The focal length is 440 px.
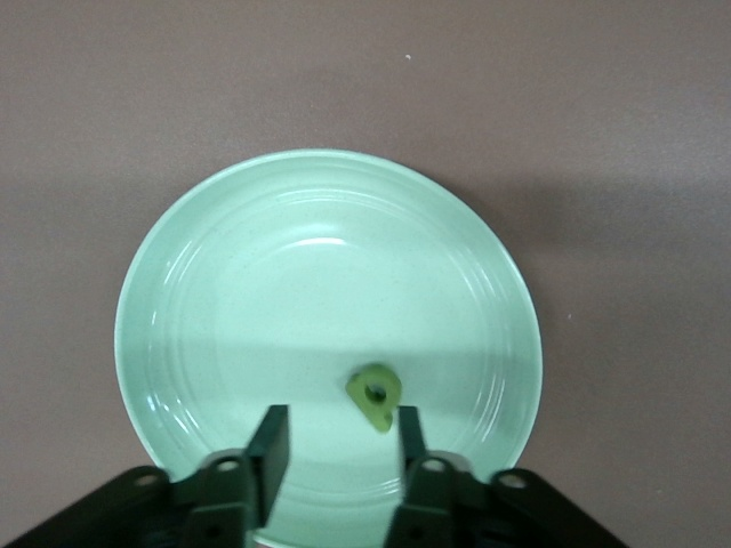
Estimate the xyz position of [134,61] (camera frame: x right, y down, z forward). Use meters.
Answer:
(-0.113, -0.104, 0.210)

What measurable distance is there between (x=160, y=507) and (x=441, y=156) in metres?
0.17

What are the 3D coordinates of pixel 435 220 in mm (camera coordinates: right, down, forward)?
(30, -26, 199)

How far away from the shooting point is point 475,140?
203 millimetres

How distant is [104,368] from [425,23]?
242 millimetres

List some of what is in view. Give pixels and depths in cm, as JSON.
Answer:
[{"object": "small green letter", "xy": [376, 397], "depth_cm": 21.7}, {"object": "green plate", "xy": [229, 287], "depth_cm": 22.3}]

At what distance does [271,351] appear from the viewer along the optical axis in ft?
0.75

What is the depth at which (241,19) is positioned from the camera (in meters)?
0.20

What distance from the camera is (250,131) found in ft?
0.69

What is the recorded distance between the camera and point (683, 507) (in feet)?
0.75

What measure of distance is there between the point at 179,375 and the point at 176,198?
91 mm

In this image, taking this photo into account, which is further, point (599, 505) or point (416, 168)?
point (599, 505)

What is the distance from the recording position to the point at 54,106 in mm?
218

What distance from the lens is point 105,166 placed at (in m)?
0.22

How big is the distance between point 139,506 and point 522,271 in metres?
0.18

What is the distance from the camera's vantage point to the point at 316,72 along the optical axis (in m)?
0.20

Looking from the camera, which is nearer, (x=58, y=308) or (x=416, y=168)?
(x=416, y=168)

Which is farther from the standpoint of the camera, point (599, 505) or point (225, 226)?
point (599, 505)
